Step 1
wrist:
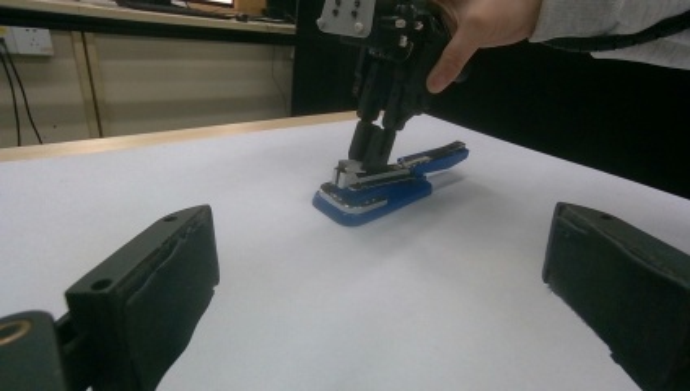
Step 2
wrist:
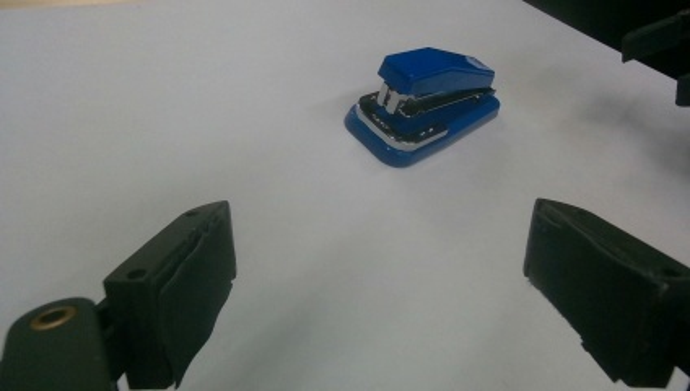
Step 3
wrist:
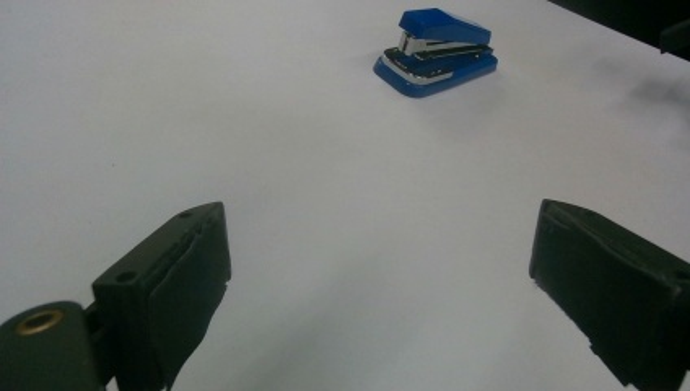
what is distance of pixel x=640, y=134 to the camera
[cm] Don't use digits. Thirty-three centimetres
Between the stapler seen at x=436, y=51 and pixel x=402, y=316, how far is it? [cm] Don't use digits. Twenty-three centimetres
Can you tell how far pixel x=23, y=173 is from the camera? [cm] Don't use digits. Eighteen centimetres
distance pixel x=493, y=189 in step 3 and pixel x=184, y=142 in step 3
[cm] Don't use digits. Twenty centimetres
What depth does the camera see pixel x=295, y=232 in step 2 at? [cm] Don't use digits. Eighteen centimetres
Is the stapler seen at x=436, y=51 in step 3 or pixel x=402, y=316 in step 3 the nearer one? Pixel x=402, y=316 in step 3
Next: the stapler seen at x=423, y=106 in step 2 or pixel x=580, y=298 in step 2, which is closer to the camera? Pixel x=580, y=298 in step 2
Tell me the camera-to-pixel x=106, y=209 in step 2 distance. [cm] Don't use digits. Sixteen centimetres
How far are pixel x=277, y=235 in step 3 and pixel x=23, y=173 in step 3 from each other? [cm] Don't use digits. Fourteen centimetres
